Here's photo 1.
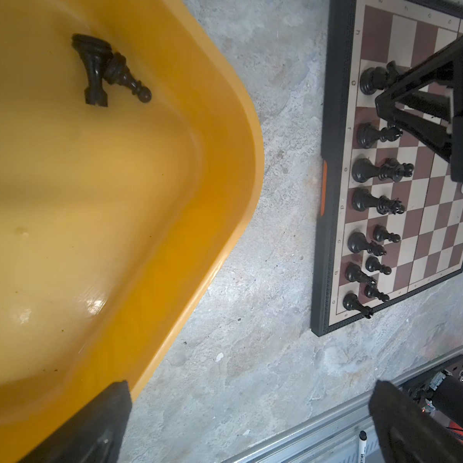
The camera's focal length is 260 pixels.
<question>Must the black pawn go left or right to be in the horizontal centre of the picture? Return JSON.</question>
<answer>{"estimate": "right"}</answer>
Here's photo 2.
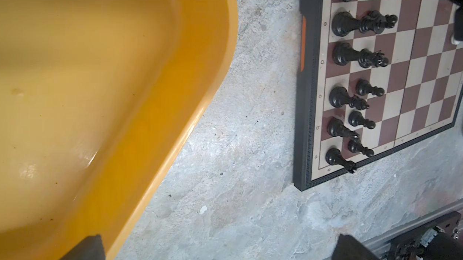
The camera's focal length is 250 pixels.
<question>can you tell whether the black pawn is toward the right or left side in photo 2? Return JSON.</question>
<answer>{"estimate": "right"}</answer>
